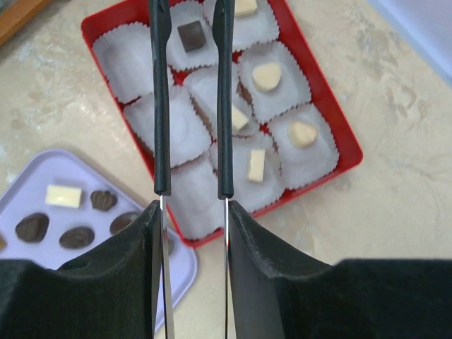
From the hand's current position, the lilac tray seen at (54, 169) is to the left.
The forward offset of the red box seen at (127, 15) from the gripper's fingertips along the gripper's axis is 10 in.
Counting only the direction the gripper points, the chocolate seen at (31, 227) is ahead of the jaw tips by 3 in.
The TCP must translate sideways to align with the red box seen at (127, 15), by 3 in left.
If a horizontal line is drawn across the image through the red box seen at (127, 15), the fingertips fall below it.
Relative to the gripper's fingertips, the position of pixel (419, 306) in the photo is lower.
